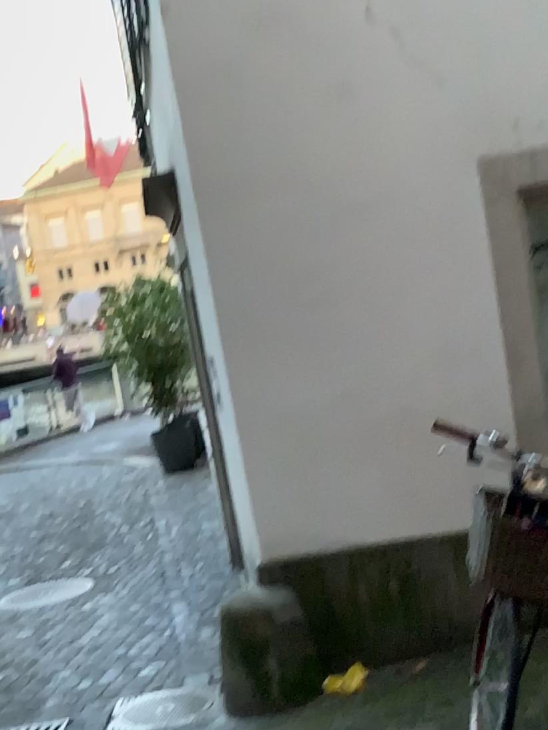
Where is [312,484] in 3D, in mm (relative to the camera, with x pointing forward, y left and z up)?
(4759, -168, -531)

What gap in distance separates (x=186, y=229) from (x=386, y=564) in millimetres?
1747

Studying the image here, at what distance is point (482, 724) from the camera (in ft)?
10.0

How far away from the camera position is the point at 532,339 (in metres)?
4.80

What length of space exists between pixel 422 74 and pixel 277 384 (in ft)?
4.76

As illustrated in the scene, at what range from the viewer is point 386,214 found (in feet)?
15.3

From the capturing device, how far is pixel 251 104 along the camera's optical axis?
461cm

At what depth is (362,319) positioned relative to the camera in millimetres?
4702

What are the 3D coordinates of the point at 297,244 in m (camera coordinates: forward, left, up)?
(4.66, -0.10, 0.52)

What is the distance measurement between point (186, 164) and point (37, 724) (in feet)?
8.69

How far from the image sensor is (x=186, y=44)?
4588mm

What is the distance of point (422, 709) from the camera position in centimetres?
413

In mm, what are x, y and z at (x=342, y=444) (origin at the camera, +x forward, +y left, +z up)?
(4753, -299, -352)

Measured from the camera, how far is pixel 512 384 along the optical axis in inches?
187

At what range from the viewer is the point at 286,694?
445 cm
